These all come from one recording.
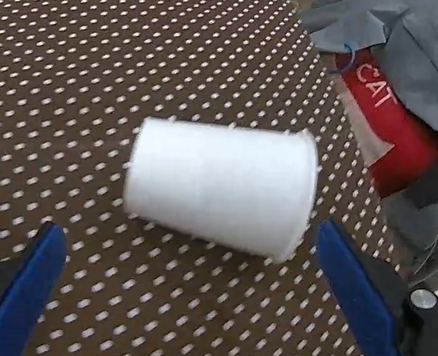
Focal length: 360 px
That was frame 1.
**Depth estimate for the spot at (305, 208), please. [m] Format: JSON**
{"value_m": 0.17}

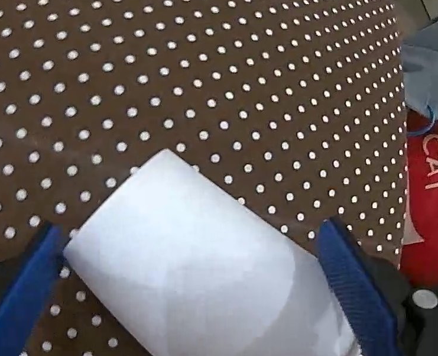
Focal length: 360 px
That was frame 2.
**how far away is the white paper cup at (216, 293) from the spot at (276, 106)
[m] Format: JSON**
{"value_m": 0.11}

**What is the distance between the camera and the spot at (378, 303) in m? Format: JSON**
{"value_m": 0.08}

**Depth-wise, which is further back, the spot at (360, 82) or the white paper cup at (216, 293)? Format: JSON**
{"value": "spot at (360, 82)"}

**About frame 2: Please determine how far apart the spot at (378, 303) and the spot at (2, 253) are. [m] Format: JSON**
{"value_m": 0.13}

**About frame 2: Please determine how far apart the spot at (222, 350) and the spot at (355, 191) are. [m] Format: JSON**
{"value_m": 0.13}

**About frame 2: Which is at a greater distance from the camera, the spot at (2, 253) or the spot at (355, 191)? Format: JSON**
{"value": "spot at (355, 191)"}

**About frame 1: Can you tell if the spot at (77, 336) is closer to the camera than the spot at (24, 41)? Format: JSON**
{"value": true}

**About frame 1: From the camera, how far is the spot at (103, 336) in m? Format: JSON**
{"value_m": 0.18}

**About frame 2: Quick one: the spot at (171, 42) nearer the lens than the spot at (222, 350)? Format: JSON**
{"value": false}

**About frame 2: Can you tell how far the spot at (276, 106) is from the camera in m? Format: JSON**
{"value_m": 0.19}

